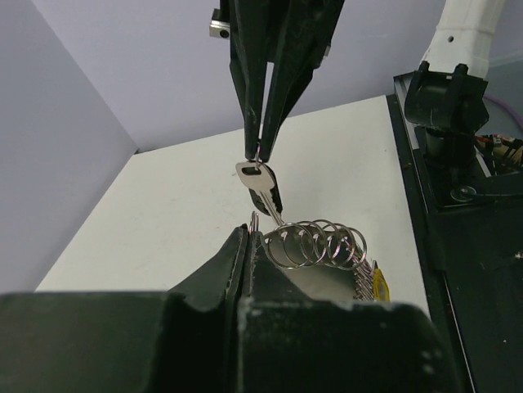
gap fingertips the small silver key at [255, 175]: 49 millimetres
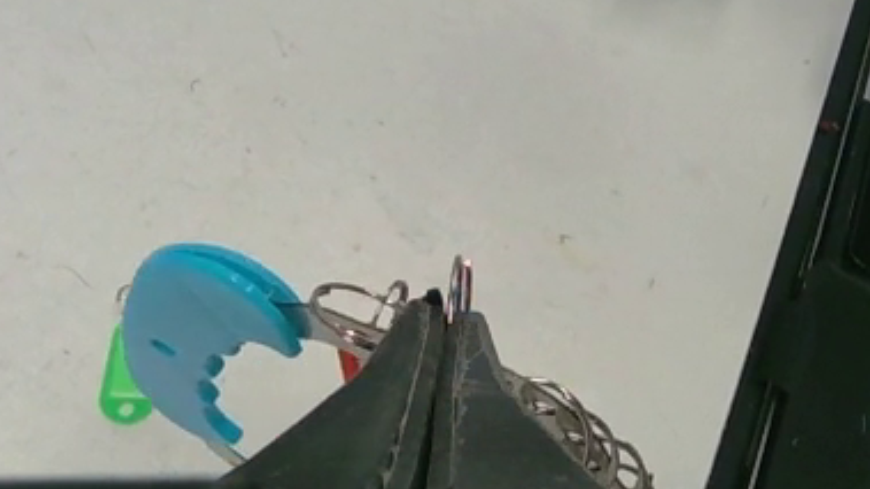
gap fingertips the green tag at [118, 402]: 265 millimetres
